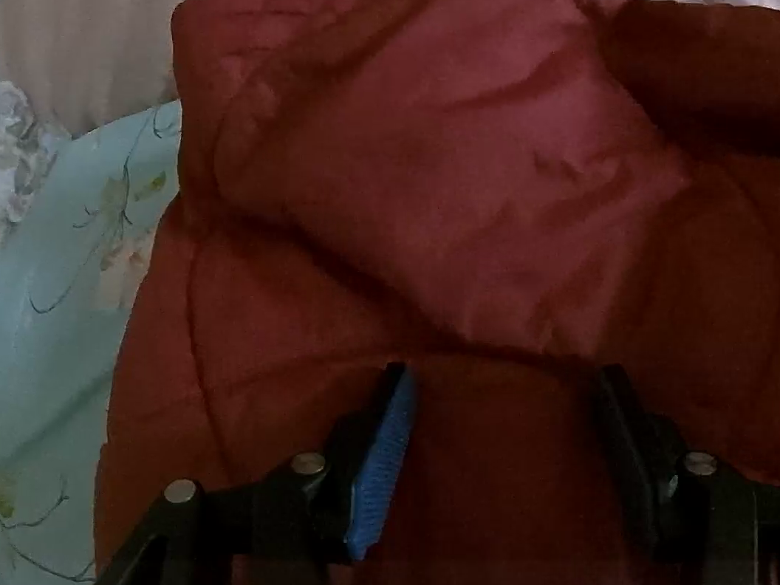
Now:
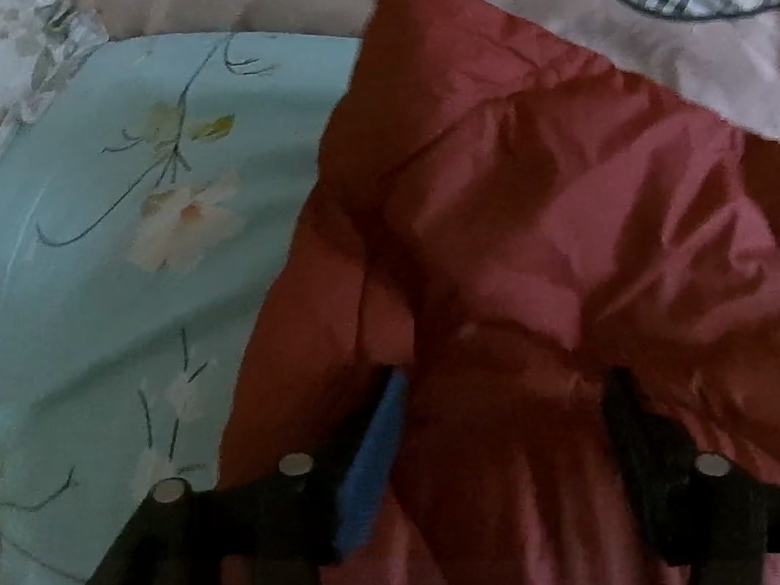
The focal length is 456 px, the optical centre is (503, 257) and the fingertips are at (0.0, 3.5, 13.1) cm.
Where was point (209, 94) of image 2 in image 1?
[144, 160]
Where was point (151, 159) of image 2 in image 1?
[105, 225]
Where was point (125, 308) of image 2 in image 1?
[93, 346]
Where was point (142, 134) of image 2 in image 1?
[99, 207]
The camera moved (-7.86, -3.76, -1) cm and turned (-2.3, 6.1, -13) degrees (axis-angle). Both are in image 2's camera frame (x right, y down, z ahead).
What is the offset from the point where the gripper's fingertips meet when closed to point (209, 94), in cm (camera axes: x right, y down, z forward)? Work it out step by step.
In image 1: (144, 160)
Lens distortion: too large to triangulate
Depth ≈ 22.7 cm
Right of the camera ≈ -18.3 cm
Down from the camera ≈ -10.1 cm
From the fingertips = (right, down, depth) - fingertips = (-18.3, -10.1, 22.7) - (0.0, 3.5, 13.1) = (-18.3, -13.6, 9.6) cm
Between the fingers? no
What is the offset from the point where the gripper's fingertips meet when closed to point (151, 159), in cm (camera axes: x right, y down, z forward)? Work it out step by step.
In image 1: (105, 225)
Lens distortion: too large to triangulate
Depth ≈ 20.3 cm
Right of the camera ≈ -20.6 cm
Down from the camera ≈ -5.7 cm
From the fingertips = (right, down, depth) - fingertips = (-20.6, -5.7, 20.3) - (0.0, 3.5, 13.1) = (-20.6, -9.2, 7.2) cm
Between the fingers? no
